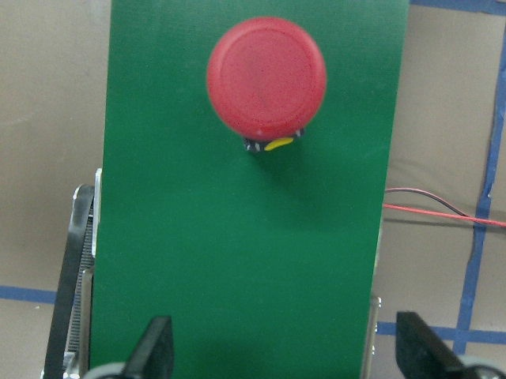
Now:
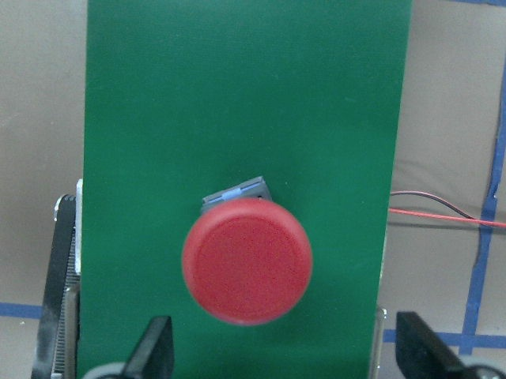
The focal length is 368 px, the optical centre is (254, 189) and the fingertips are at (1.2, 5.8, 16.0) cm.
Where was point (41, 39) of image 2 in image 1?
[64, 40]
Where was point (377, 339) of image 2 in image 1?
[371, 327]
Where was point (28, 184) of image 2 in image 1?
[48, 175]
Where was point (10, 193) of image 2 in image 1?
[30, 184]
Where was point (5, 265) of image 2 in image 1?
[23, 252]
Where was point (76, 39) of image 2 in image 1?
[95, 41]
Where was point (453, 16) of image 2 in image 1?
[450, 24]
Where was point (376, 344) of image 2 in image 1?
[370, 334]
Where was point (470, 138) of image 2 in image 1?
[465, 139]
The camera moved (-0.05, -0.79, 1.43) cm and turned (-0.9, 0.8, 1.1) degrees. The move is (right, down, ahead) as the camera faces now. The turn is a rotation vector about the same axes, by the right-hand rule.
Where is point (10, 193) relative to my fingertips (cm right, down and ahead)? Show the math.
In image 1: (30, 184)
Lens distortion: small
Corrected for the turn = (30, 184) rotated by (0.9, -0.8, -1.1) degrees = (23, 183)
Disparity in x = 23 - 10 = 13 px
Pixels from centre = 23 - 254 = -231 px
Depth = (focal length × move right - pixels from centre × move ahead) / disparity = (368 × (-0.05) - (-231) × 1.43) / 13 = (-18.4 - (-330.33)) / 13 = 311.93 / 13 = 24.0 cm
Right of the camera = (x - centre x) × depth / focal length = (10 - 254) × 24.0 / 368 = -15.9 cm
Down from the camera = (y - centre y) × depth / focal length = (193 - 189) × 24.0 / 368 = 0.3 cm
From the fingertips = (right, down, depth) - fingertips = (-15.9, 0.3, 24.0) - (1.2, 5.8, 16.0) = (-17.1, -5.5, 8.0) cm
Between the fingers? no
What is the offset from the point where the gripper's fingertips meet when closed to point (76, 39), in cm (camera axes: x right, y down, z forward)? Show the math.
In image 1: (95, 41)
Lens distortion: small
Corrected for the turn = (95, 41) rotated by (0.9, -0.8, -1.1) degrees = (85, 36)
Disparity in x = 85 - 76 = 9 px, too small to triangulate
Depth by eye ≈ 23.7 cm
Right of the camera = (x - centre x) × depth / focal length = (76 - 254) × 23.7 / 368 = -11.5 cm
Down from the camera = (y - centre y) × depth / focal length = (39 - 189) × 23.7 / 368 = -9.7 cm
From the fingertips = (right, down, depth) - fingertips = (-11.5, -9.7, 23.7) - (1.2, 5.8, 16.0) = (-12.7, -15.5, 7.7) cm
Between the fingers? no
